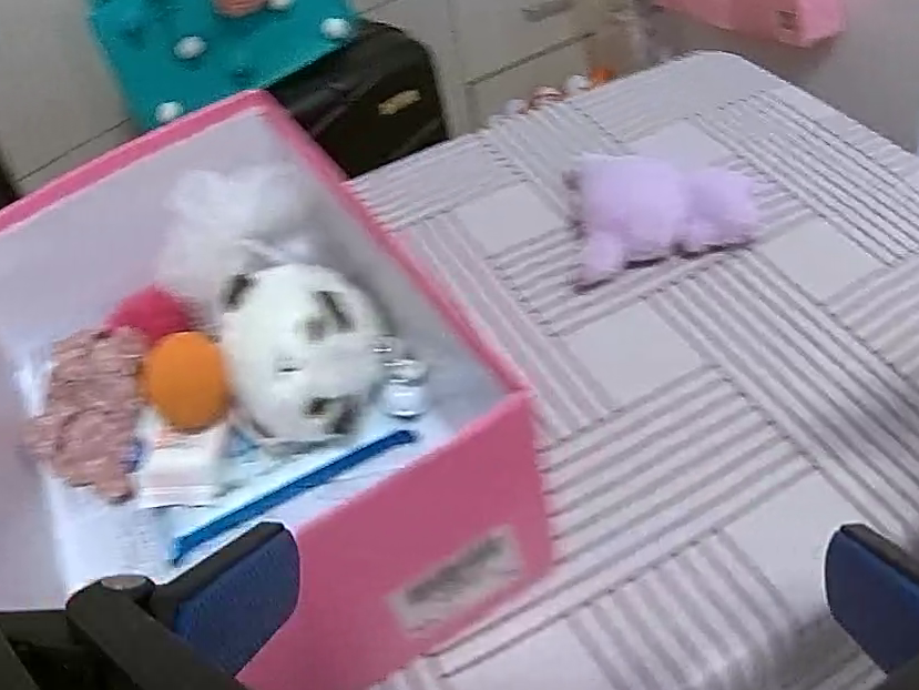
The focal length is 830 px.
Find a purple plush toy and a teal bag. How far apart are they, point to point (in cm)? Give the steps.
Purple plush toy: pixel (635, 206), depth ≈ 44.1 cm
Teal bag: pixel (235, 1), depth ≈ 82.4 cm
Difference in the image plane ≈ 50.3 cm
Depth difference = 82.4 − 44.1 = 38.3 cm
Distance = √(difference in the image plane² + depth difference²) = √(50.3² + 38.3²) = 63.2 cm
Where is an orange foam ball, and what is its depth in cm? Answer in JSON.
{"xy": [180, 372], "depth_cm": 33.3}
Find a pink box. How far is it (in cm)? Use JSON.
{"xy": [408, 557], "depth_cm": 25.8}
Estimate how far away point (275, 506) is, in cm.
35.8
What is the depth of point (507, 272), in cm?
46.7
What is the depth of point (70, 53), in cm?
90.2
